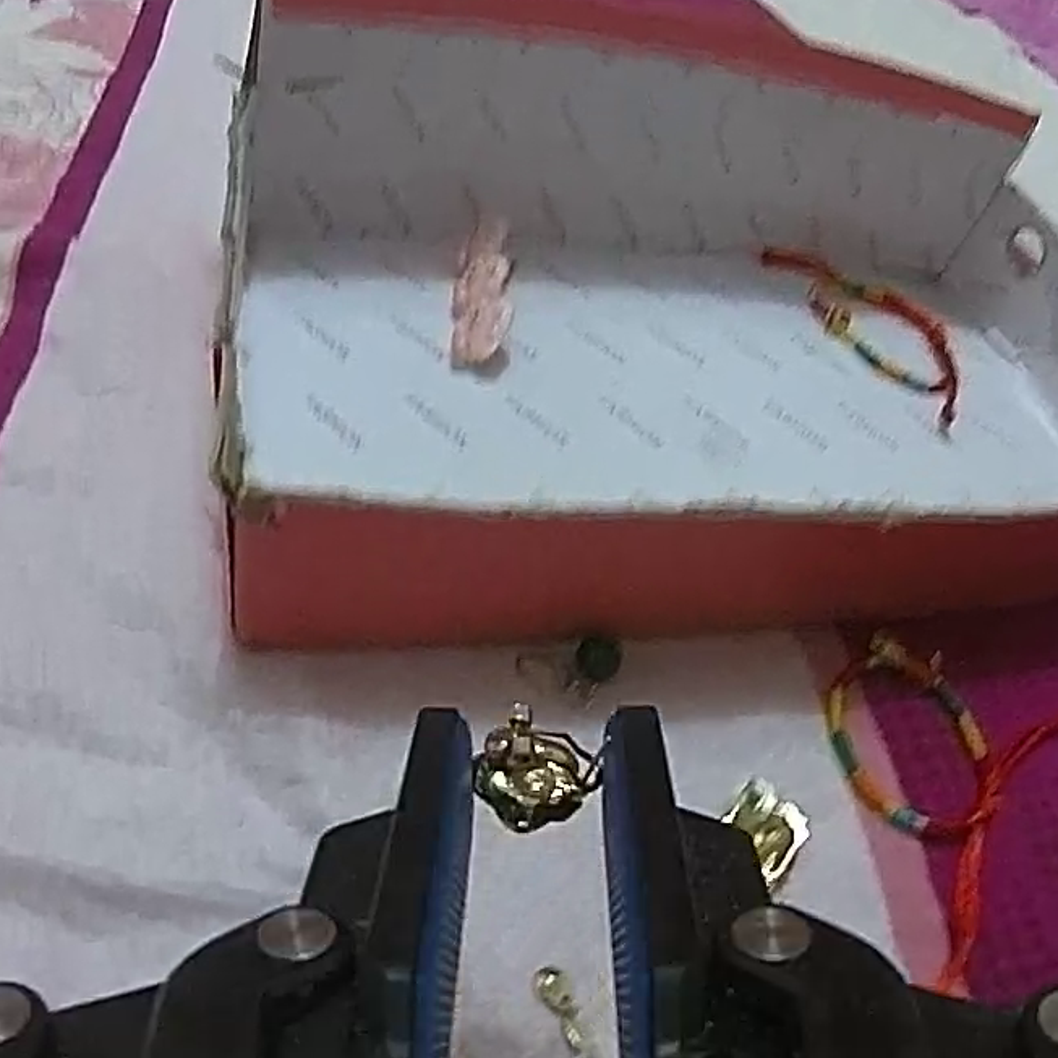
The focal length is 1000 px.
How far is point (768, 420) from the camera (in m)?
0.280
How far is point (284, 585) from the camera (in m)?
0.184
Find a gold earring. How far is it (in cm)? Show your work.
Pixel: (532, 784)
Endpoints: (501, 823), (561, 732)
Size in the image = sqrt((561 - 501)^2 + (823 - 732)^2) = 109 px
True size: about 1.4 cm
Depth = focal length * true size / size in the image = 1000 * 1.4 / 109 = 12.8 cm
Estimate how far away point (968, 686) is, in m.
0.226
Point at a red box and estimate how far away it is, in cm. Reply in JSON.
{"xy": [710, 579], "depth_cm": 20.2}
